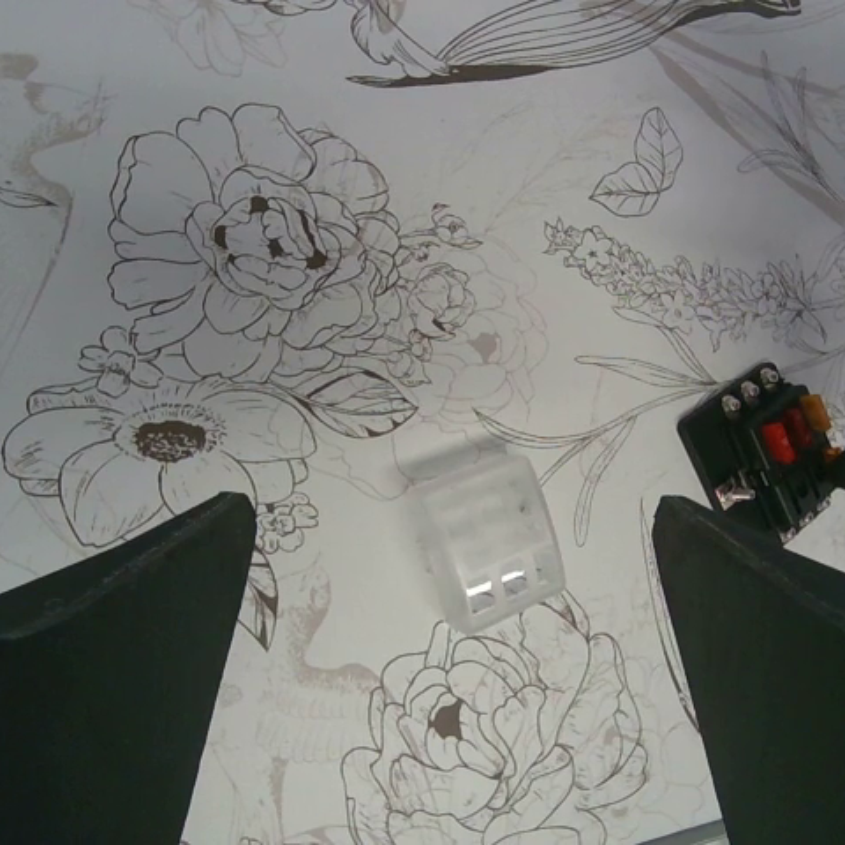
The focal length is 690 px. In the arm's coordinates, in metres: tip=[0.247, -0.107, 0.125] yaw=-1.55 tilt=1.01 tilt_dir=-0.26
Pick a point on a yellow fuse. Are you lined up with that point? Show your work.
Yellow fuse: at (814, 405)
Spot straight below the gripper: (317, 494)
Offset right in the image ~ 0.233 m
Offset up in the image ~ 0.039 m
Image right, in the arm's axes = (cos(yaw), sin(yaw)) = (cos(-1.55), sin(-1.55)) = (0.021, -1.000)
Image up, in the arm's axes = (-sin(yaw), cos(yaw)) = (1.000, 0.021)
Move = offset right * image right + offset up * image up = 0.233 * (0.021, -1.000) + 0.039 * (1.000, 0.021) = (0.044, -0.232) m
Goal = tip + move = (0.247, -0.107) + (0.044, -0.232) = (0.291, -0.339) m
Distance to move = sqrt(0.044**2 + (-0.232)**2) = 0.236 m
Lined up (within 0.02 m)? 0.236 >= 0.02, so no
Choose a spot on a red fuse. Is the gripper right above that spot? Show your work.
Red fuse: at (773, 435)
Spot straight below the gripper: (317, 494)
Offset right in the image ~ 0.206 m
Offset up in the image ~ 0.025 m
Image right, in the arm's axes = (cos(yaw), sin(yaw)) = (cos(-1.55), sin(-1.55)) = (0.021, -1.000)
Image up, in the arm's axes = (-sin(yaw), cos(yaw)) = (1.000, 0.021)
Move = offset right * image right + offset up * image up = 0.206 * (0.021, -1.000) + 0.025 * (1.000, 0.021) = (0.029, -0.205) m
Goal = tip + move = (0.247, -0.107) + (0.029, -0.205) = (0.276, -0.312) m
Distance to move = sqrt(0.029**2 + (-0.205)**2) = 0.207 m
Lined up (within 0.02 m)? 0.207 >= 0.02, so no
